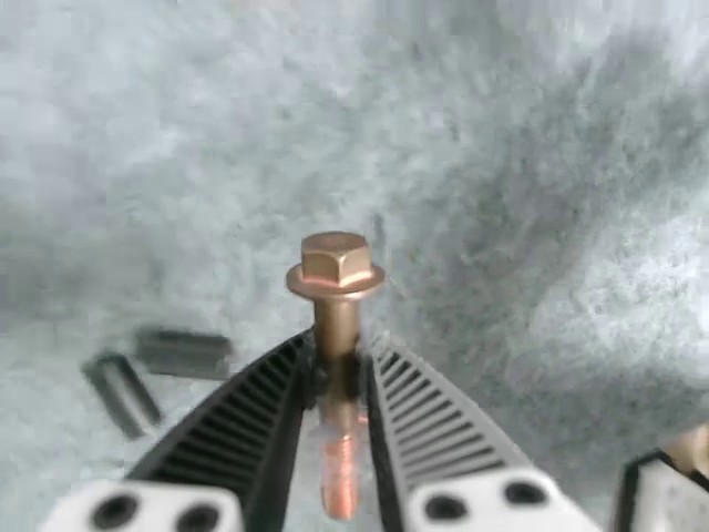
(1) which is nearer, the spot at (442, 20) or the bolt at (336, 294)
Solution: The bolt at (336, 294).
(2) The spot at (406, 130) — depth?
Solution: Around 21.1cm.
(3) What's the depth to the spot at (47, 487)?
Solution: 23.8cm, roughly.
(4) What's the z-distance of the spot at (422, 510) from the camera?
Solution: Maybe 7.2cm.
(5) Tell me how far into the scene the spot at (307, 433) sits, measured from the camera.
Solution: Close to 23.7cm.
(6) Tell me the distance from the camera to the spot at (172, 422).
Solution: The camera is 24.0cm from the spot at (172, 422).
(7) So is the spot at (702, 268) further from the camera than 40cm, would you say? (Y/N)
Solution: N
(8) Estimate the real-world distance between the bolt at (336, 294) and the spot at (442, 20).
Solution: Looks like 15.0cm.
